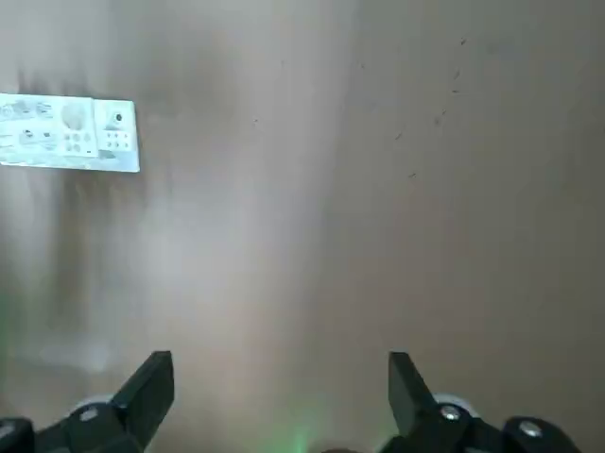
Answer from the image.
Which one is more distant from the lens: the spot at <36, 120> or the spot at <381, 410>?
=> The spot at <381, 410>, it's more distant.
Measure the spot at <381, 410> to the spot at <315, 188>, straight line.
=> I'd say 39.3 cm.
Is the spot at <59, 27> less than 30 cm out from the lens? True or false?
=> false
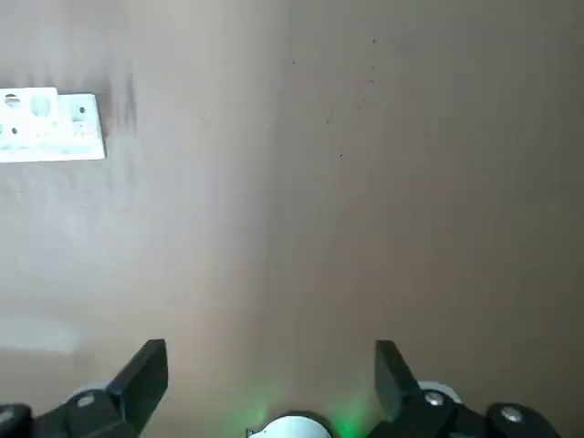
Which one is more distant from the lens: the spot at <509, 22> or the spot at <495, 399>?
=> The spot at <495, 399>, it's more distant.
Measure the spot at <82, 80> to the spot at <253, 363>, straight line.
=> I'd say 56.1 cm.
Is the spot at <527, 49> less than 70 cm out from the lens? True or false?
=> true
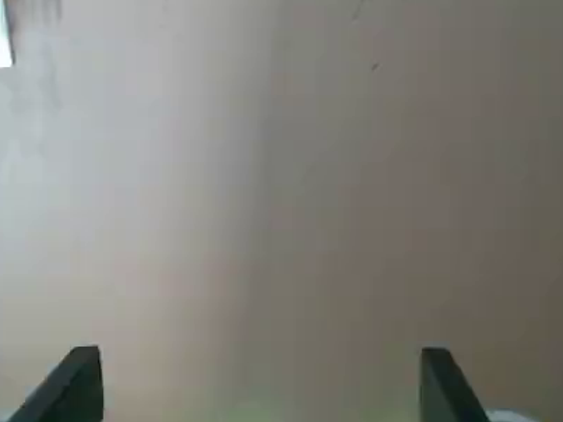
Which one is more distant from the lens: the spot at <443, 341> or the spot at <112, 39>?
=> The spot at <443, 341>, it's more distant.
Measure the spot at <384, 278> to the spot at <46, 71>, straight line.
=> I'd say 43.5 cm.
Is the spot at <73, 242> less than 26 cm out from the lens? True or false?
=> false
